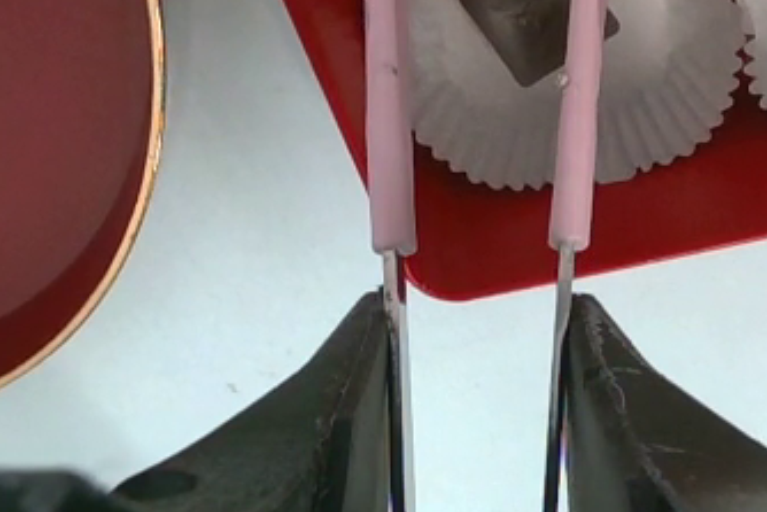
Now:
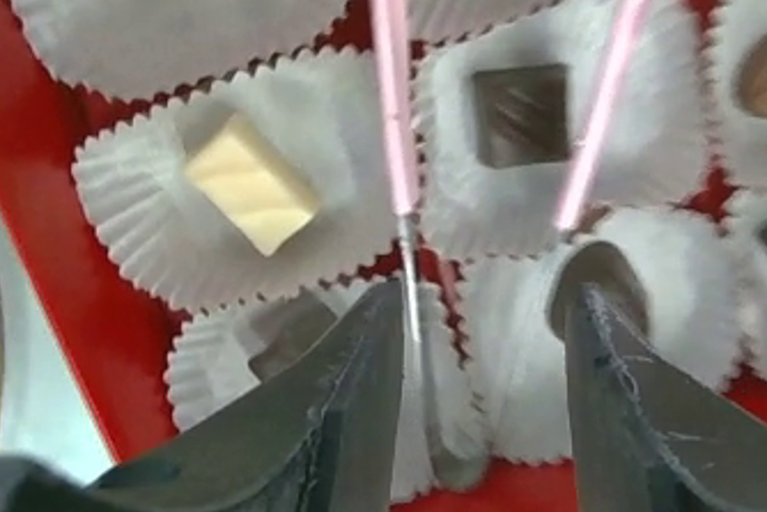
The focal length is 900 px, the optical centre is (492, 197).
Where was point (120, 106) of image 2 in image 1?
out of view
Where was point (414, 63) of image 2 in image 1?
out of view
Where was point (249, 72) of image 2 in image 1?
out of view
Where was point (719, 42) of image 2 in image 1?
out of view
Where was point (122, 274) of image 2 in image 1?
out of view
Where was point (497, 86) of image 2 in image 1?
out of view
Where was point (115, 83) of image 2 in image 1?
out of view
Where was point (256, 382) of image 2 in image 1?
[463, 21]
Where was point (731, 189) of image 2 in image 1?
out of view
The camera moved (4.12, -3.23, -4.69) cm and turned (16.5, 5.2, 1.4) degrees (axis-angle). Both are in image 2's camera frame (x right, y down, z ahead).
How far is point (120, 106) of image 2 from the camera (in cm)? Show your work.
Match in image 1: out of view, so can't triangulate
Depth by eye ≈ 23.3 cm
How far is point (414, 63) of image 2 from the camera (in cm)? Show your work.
Match in image 1: out of view, so can't triangulate
Depth by eye ≈ 22.8 cm
